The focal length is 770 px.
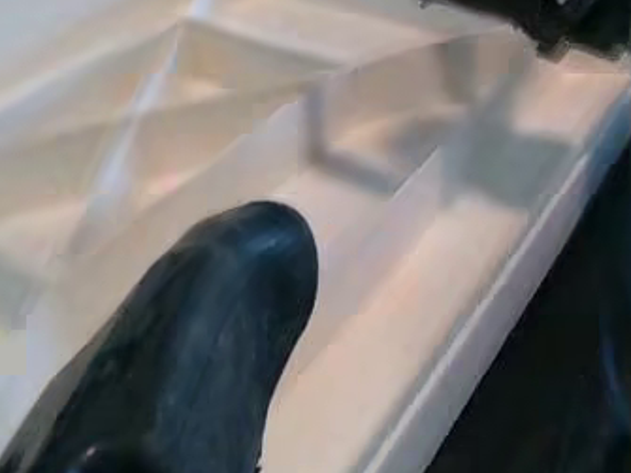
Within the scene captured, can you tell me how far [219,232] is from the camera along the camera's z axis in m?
0.09

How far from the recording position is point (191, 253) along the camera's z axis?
0.08 meters

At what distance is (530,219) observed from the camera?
0.26 meters

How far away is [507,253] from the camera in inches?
10.08

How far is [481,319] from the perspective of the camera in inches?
9.50

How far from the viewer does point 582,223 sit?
27.7cm

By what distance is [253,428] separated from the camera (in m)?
0.09

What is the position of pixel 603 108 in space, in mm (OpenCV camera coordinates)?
(118, -52, 296)

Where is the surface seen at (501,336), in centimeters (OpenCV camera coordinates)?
(6.2, 3.3, 25.0)

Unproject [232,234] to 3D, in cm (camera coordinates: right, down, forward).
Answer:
(-0.9, 0.0, 8.6)

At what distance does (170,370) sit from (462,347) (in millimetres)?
178

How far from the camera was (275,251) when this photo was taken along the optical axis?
0.09 meters

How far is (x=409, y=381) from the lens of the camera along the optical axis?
0.23 meters
